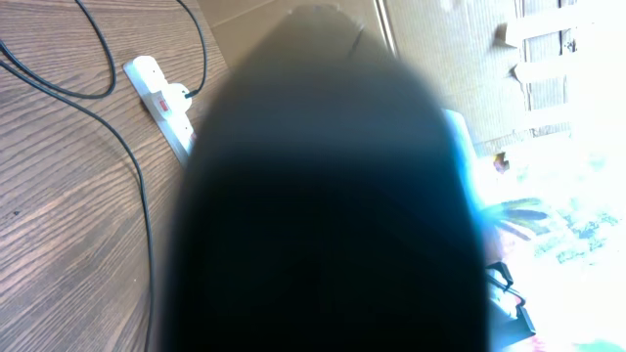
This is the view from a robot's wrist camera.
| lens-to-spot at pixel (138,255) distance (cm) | 43.4 |
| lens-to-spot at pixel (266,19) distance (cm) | 84.9 |
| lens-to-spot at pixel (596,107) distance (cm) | 86.2 |
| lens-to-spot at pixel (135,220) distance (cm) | 44.4 |
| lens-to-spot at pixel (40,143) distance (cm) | 35.2 |
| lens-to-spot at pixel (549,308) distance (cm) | 122.5 |
